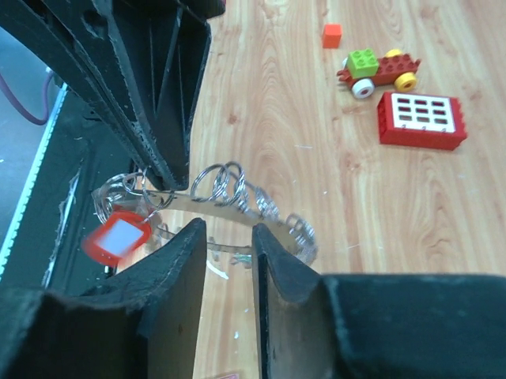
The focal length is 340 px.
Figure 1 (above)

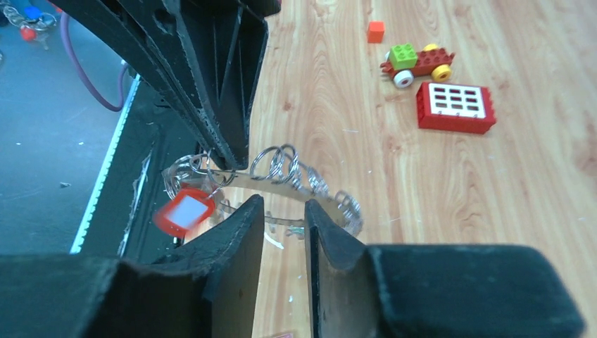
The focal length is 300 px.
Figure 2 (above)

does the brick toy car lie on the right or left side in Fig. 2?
Right
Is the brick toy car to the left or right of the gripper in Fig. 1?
Right
